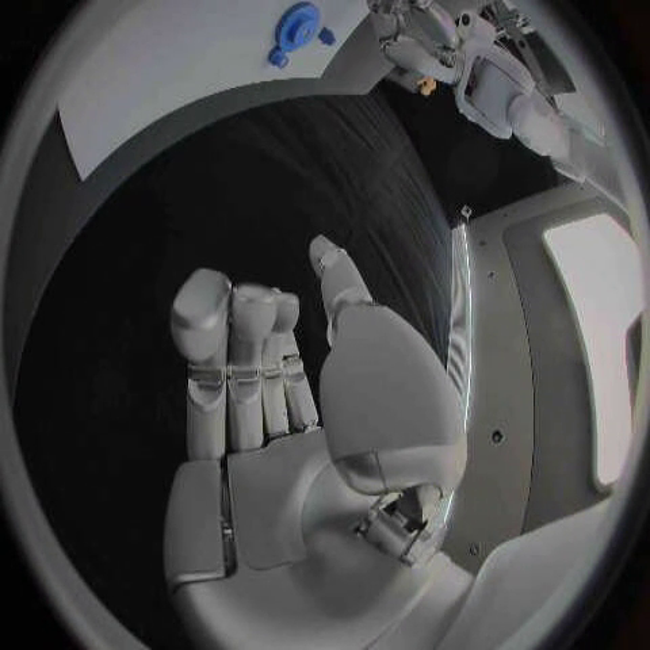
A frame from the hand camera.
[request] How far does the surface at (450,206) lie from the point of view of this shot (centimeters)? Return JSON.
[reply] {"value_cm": 200.6}
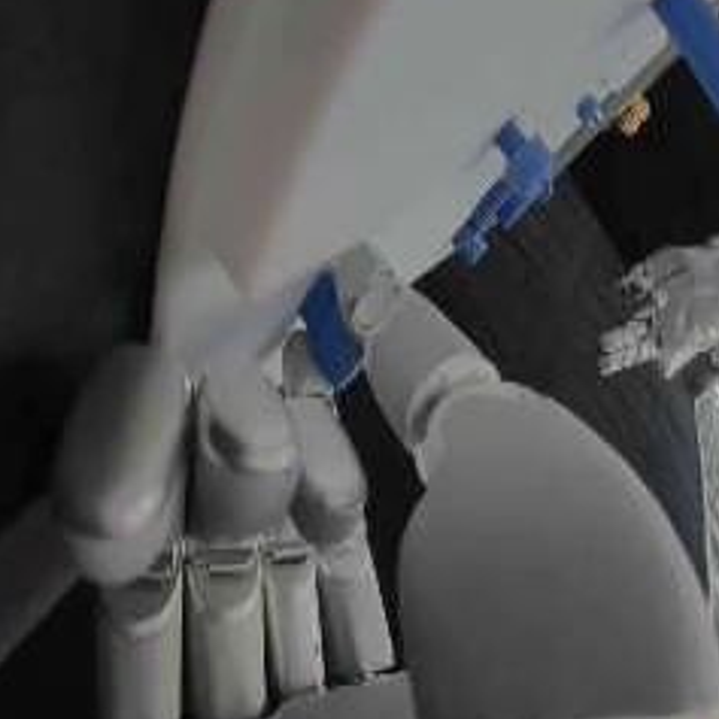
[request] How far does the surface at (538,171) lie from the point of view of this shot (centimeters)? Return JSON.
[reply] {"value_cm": 9.5}
